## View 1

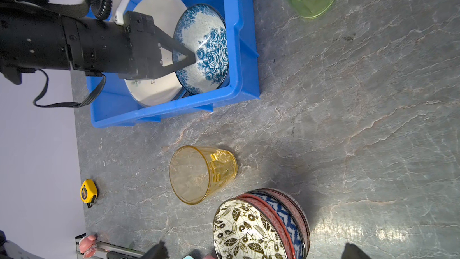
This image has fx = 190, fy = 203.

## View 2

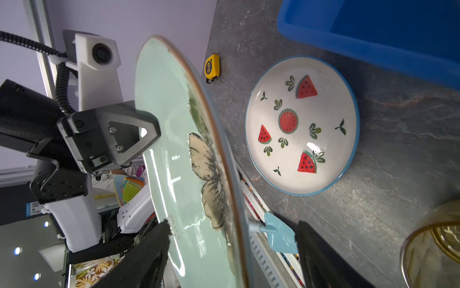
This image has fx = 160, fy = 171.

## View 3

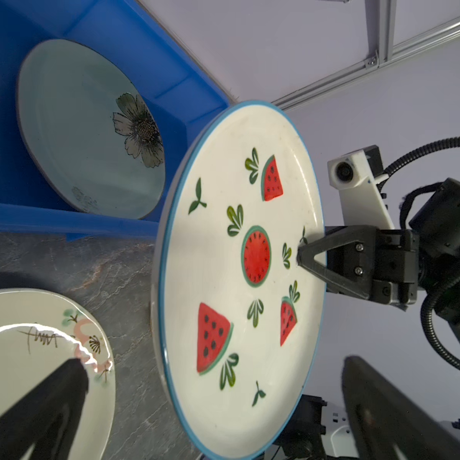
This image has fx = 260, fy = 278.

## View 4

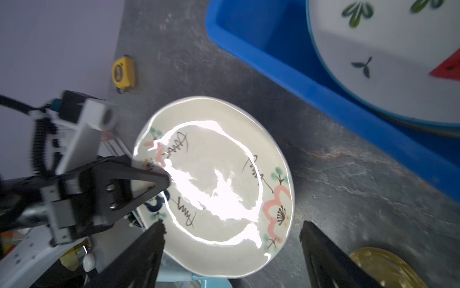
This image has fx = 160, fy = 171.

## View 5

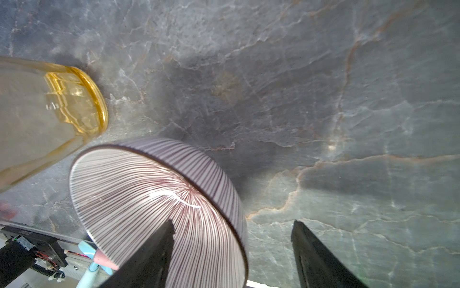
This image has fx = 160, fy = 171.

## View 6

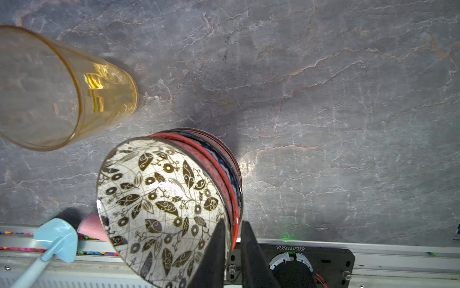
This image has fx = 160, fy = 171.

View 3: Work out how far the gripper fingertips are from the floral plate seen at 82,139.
0.281 m
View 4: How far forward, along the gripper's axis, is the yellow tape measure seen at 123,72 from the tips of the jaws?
0.311 m
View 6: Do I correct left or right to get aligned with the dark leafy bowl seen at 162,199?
left
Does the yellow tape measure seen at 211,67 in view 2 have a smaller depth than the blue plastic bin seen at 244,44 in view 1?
no
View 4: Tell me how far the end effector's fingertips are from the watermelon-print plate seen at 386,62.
0.170 m
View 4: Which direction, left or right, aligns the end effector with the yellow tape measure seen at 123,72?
left
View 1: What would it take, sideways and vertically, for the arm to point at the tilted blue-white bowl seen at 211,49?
0.064 m left and 0.083 m up
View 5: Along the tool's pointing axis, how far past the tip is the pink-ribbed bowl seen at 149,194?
0.037 m
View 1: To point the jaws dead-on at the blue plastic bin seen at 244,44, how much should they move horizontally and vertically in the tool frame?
0.010 m left and 0.089 m up
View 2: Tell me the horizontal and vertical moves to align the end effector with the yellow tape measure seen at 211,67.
0.055 m left and 0.050 m up
